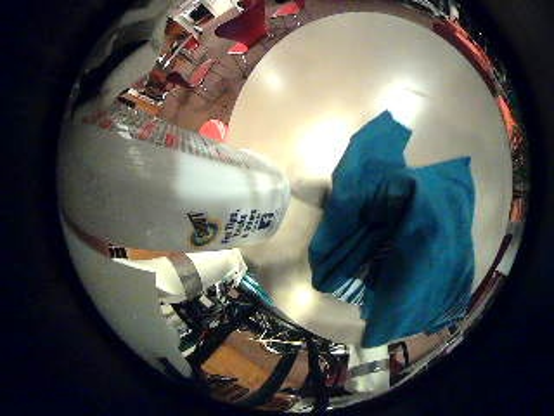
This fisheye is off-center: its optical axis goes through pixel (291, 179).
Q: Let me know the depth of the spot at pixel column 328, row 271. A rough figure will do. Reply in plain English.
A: Depth: 123mm.
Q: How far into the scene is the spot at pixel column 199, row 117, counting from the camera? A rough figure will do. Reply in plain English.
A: 1610mm or so.
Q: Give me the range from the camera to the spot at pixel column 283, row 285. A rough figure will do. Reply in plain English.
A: Maybe 179mm.
